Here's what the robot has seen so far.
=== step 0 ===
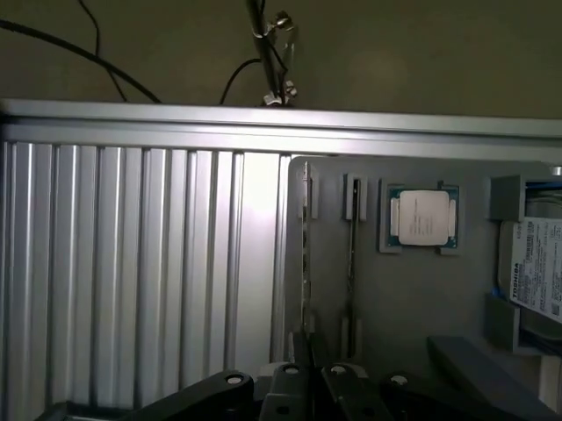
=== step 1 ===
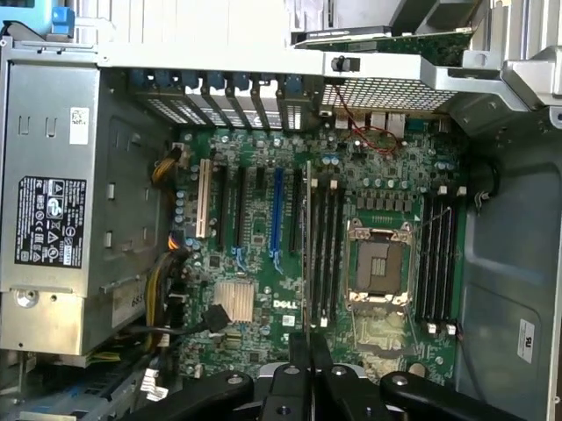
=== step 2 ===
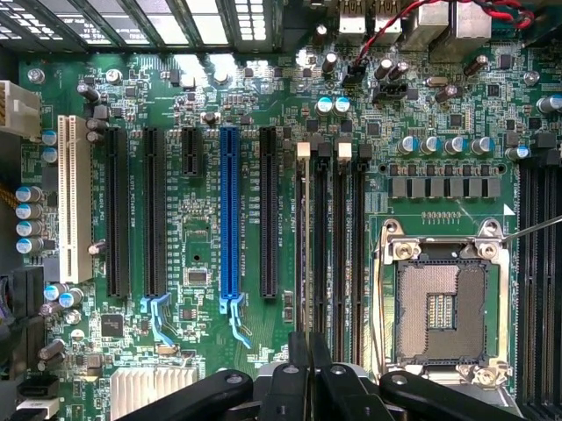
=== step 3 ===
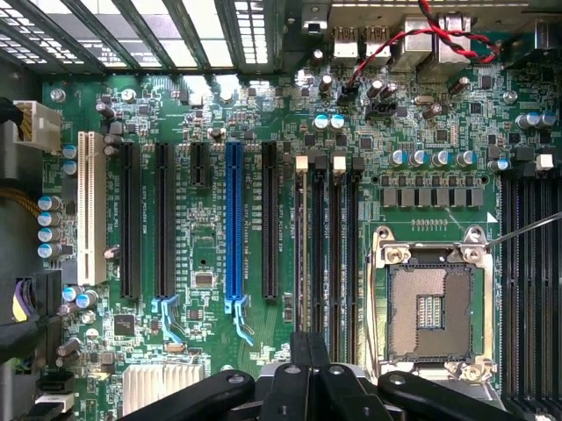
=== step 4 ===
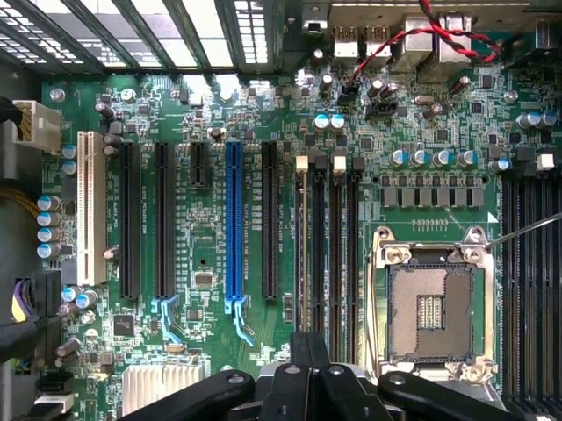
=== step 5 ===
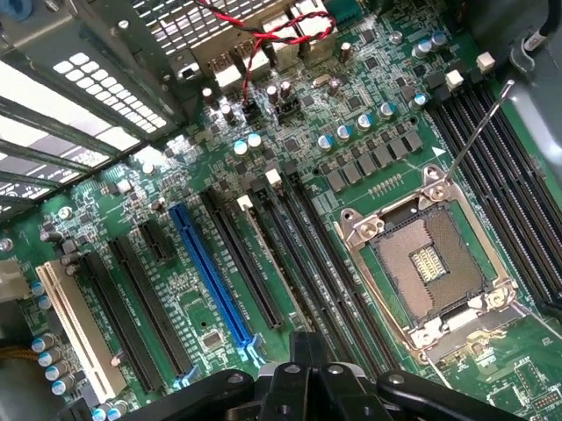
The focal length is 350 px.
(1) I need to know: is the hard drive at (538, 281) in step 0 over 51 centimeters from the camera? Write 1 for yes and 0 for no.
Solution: 0
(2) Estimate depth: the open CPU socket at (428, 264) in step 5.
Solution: Approx. 20.4 centimeters
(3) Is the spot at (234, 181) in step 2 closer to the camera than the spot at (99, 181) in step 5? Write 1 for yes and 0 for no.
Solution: 1
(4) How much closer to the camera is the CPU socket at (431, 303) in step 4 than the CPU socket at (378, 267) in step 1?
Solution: 17.6 centimeters
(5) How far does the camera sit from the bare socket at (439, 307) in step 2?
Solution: Approx. 19.0 centimeters
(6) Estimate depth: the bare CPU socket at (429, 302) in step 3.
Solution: Approx. 20.5 centimeters
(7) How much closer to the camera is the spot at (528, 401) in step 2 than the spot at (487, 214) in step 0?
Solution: 8.3 centimeters
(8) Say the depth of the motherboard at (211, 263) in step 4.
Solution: Approx. 20.5 centimeters
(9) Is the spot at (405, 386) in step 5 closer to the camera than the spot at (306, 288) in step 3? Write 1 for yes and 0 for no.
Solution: 1
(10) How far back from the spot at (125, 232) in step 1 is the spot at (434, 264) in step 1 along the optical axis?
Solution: Approx. 8.1 centimeters
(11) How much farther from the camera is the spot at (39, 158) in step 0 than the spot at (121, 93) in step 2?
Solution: 11.1 centimeters
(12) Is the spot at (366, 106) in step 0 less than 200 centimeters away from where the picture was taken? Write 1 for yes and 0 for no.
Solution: 1
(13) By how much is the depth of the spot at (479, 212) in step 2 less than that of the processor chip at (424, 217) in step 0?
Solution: 7.3 centimeters
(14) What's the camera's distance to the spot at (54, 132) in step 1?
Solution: Approx. 24.4 centimeters
